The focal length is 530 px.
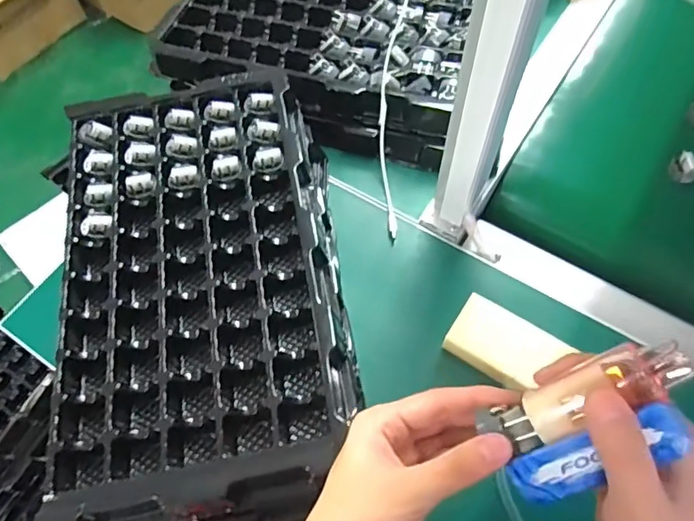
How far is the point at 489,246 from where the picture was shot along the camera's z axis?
527 mm

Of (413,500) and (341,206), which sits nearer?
(413,500)

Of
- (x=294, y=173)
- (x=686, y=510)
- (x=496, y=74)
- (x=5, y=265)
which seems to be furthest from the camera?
(x=5, y=265)

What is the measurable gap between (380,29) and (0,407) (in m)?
0.67

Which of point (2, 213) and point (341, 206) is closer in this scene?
point (341, 206)

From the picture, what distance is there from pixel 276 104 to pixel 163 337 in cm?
23.2

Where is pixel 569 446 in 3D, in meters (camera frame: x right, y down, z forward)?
(0.102, 0.085, 0.243)

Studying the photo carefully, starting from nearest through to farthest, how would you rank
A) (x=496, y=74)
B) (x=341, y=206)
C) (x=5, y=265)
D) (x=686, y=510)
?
(x=686, y=510)
(x=496, y=74)
(x=341, y=206)
(x=5, y=265)

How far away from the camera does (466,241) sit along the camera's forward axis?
535 mm

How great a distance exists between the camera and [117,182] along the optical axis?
1.486ft

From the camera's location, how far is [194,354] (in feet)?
1.33

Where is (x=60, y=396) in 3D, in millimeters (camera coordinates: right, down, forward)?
(-200, 95, 370)

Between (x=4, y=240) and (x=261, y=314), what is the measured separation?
4.290 feet

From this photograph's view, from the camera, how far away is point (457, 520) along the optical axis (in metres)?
0.41

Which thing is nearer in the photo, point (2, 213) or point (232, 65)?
point (232, 65)

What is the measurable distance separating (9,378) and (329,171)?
0.53 metres

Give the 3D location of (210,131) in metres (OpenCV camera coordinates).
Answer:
(-0.122, -0.115, 0.472)

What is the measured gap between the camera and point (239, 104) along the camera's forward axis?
48.8 centimetres

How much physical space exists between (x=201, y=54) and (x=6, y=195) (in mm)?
1237

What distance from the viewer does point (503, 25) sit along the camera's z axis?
0.31m

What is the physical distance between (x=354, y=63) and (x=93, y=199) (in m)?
0.28

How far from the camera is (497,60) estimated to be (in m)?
0.33

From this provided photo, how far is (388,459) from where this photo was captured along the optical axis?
268 millimetres
